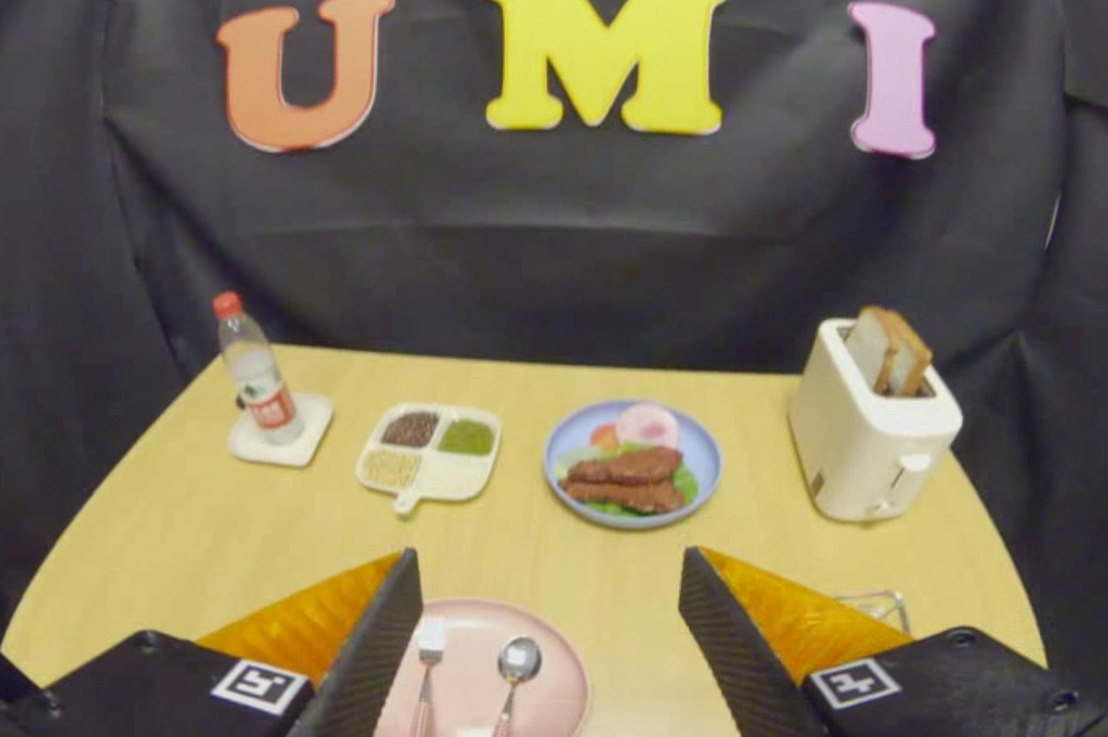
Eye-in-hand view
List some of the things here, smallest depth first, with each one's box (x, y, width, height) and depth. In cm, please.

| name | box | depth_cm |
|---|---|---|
| white toaster | [789, 318, 173, 204] | 43.1 |
| clear plastic bottle | [212, 291, 92, 153] | 49.6 |
| white divided sauce dish | [356, 402, 145, 114] | 53.8 |
| brown cooked meat | [566, 446, 117, 39] | 53.9 |
| blue plate | [543, 399, 178, 131] | 57.7 |

